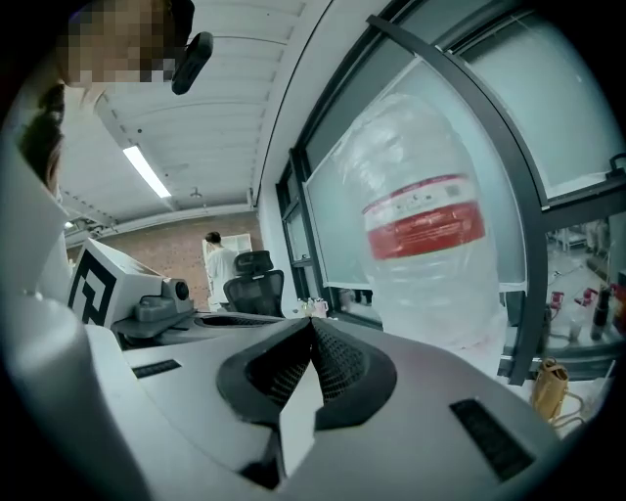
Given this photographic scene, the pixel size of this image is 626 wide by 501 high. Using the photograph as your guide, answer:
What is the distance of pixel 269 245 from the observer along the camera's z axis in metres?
2.59

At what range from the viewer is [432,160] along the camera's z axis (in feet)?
0.53

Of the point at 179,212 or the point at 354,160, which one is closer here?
the point at 354,160

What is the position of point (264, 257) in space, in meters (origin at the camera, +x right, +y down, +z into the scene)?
(-0.401, 0.078, 1.162)

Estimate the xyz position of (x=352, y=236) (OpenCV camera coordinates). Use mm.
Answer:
(313, -97, 1184)

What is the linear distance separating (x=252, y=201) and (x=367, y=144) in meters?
3.52

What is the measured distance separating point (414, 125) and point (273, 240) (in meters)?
2.43

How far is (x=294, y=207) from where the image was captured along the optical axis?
2.03m

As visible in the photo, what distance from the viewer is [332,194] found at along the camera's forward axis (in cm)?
132.5

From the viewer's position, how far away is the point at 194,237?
2.80 metres

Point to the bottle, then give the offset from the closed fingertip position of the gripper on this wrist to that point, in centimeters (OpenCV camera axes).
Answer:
(425,245), offset (16.4, -5.7, 7.3)

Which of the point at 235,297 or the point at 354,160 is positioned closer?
the point at 354,160

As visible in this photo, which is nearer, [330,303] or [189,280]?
[330,303]

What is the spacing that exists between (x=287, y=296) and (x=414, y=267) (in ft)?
7.83

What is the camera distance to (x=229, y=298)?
97.7cm

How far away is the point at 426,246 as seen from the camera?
0.18m

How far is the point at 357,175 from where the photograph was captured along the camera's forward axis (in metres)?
0.25

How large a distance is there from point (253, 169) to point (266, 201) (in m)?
0.65
